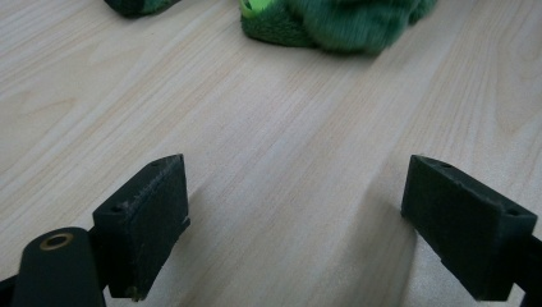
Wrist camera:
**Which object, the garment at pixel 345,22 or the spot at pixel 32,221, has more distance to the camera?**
The garment at pixel 345,22.

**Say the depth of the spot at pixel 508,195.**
11 cm.

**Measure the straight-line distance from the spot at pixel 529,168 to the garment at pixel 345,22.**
10 cm.

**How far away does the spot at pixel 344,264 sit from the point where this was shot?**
10 cm.

